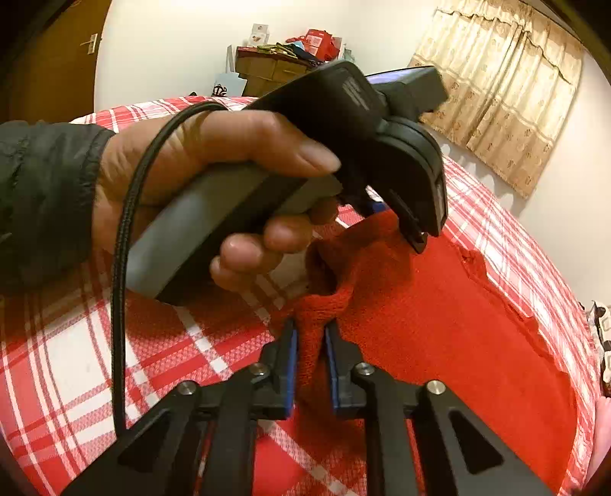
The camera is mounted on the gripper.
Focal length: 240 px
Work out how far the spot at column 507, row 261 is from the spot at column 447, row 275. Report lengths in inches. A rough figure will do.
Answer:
about 11 in
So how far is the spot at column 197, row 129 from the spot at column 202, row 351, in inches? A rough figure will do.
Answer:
about 4 in
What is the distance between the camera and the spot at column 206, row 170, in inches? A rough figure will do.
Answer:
about 3 in
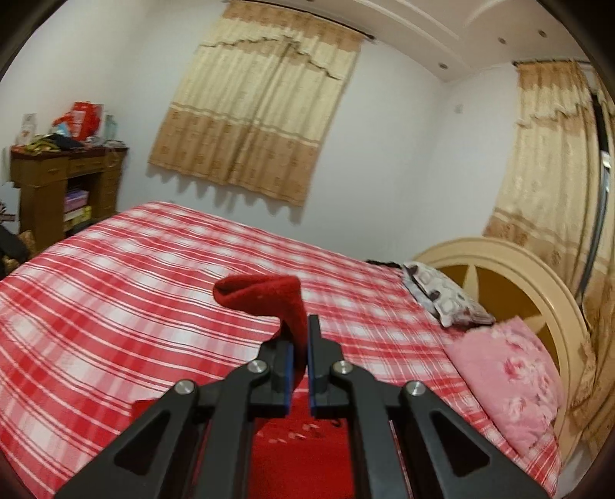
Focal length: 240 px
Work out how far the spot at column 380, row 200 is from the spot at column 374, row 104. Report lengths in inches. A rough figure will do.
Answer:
about 36 in
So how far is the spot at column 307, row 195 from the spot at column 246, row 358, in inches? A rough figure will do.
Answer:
about 68 in
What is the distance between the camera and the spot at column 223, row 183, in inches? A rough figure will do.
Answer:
about 70 in
